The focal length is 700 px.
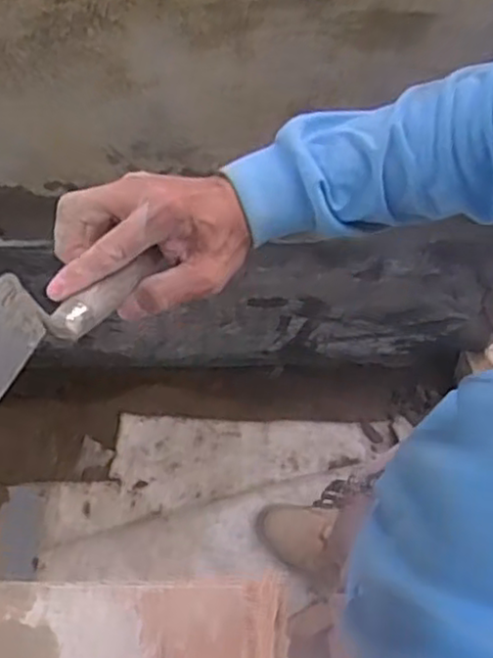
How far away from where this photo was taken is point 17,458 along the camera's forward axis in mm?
1428

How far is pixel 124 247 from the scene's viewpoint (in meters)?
0.414

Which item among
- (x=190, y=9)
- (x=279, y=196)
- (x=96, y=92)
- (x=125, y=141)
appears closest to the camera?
(x=279, y=196)

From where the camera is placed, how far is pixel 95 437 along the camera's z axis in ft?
4.833

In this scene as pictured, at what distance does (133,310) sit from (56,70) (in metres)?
0.438

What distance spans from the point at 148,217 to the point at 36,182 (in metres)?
0.615

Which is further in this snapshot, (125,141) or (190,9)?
(125,141)

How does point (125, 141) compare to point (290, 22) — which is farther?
point (125, 141)

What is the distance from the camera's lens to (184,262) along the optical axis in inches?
17.33

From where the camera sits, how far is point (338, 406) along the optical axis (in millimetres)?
1588

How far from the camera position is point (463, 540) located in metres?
0.326

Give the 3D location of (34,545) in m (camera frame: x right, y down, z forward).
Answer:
(-0.436, 0.449, 1.409)

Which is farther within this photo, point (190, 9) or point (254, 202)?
point (190, 9)

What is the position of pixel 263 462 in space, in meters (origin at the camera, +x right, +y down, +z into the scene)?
(0.036, 0.291, 1.485)

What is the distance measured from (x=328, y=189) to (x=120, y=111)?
0.455 meters

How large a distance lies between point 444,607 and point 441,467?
90 millimetres

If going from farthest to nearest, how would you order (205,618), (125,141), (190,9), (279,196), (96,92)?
(125,141)
(96,92)
(190,9)
(279,196)
(205,618)

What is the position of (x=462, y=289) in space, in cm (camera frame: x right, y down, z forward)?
(38.7, -6.7, 126.4)

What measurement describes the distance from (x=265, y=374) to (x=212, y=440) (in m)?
0.208

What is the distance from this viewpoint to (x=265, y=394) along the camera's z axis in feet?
5.194

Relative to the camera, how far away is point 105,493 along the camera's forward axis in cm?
144.4

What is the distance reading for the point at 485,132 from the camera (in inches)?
17.34

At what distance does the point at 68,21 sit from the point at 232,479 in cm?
99.7
